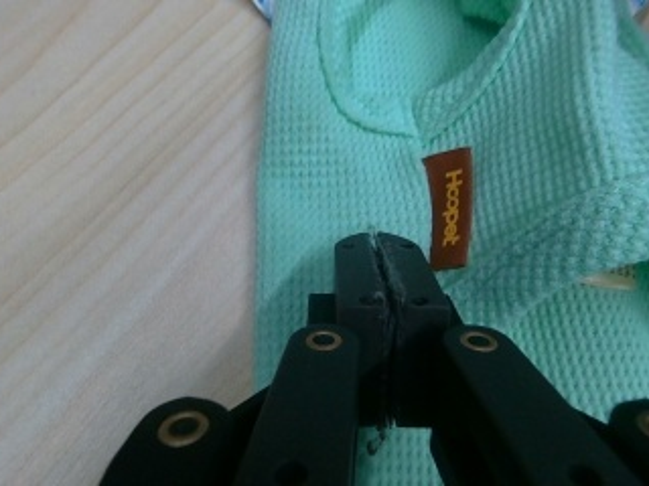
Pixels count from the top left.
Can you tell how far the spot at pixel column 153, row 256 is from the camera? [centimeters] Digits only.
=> 11.5
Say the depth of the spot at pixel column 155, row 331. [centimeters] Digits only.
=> 10.8
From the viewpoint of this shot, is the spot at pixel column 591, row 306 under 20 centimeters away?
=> yes
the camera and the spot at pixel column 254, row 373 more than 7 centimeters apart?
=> yes
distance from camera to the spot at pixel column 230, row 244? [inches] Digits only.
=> 4.6
